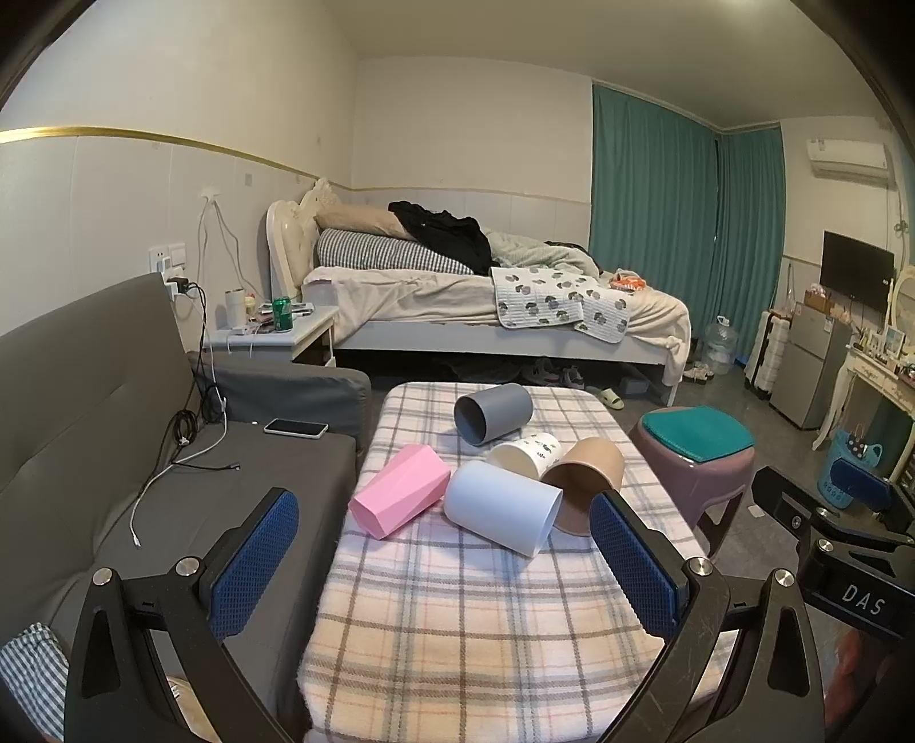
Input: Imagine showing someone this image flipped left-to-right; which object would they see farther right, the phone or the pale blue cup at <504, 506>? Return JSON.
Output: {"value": "the phone"}
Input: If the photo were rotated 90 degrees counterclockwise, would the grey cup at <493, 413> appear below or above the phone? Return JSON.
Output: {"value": "above"}
